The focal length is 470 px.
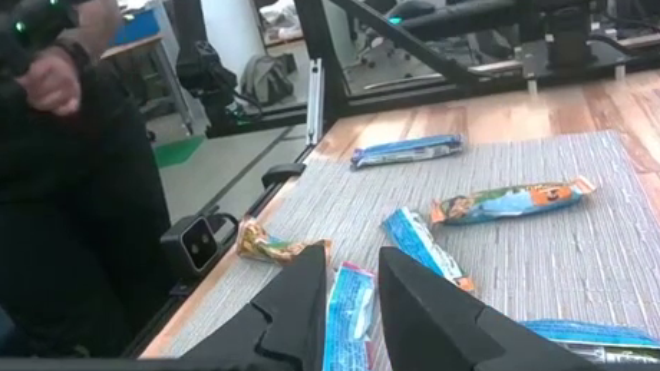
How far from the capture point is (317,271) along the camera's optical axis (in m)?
0.090

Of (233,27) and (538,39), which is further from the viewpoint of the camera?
(233,27)

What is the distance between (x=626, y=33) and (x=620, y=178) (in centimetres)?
37.6

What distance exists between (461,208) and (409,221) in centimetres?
4.8

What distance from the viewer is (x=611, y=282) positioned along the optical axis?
0.316m

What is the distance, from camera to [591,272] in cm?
32.8

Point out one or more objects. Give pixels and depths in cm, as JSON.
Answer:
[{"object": "person", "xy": [7, 138], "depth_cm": 58.3}]

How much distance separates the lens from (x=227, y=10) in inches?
141.71

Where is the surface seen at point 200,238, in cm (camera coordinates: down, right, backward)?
(5.2, -12.8, -45.4)

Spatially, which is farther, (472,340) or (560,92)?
(560,92)

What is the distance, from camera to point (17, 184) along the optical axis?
1.992 ft

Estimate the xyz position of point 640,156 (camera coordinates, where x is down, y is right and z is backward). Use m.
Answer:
(-0.027, 0.289, -0.445)

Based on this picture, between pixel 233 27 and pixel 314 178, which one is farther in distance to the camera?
pixel 233 27

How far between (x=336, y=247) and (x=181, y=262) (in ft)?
0.486

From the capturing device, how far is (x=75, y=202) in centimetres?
67.4

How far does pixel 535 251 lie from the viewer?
363 mm

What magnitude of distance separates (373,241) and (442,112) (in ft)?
1.086

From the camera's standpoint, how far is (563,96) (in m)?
0.626
